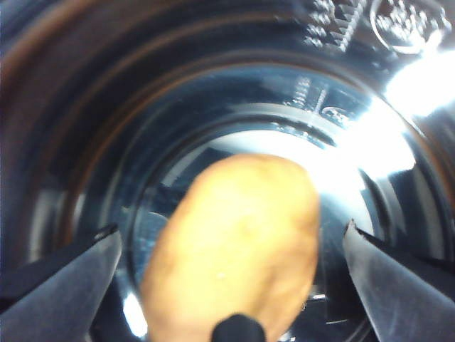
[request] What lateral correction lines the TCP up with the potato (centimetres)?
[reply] 0.1 cm right
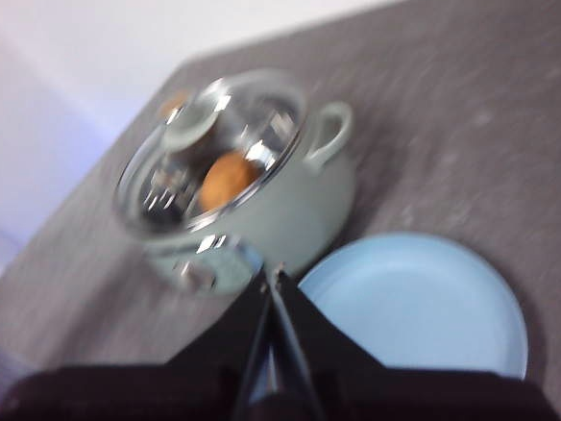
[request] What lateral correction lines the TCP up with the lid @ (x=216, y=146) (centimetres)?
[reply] 6.8 cm left
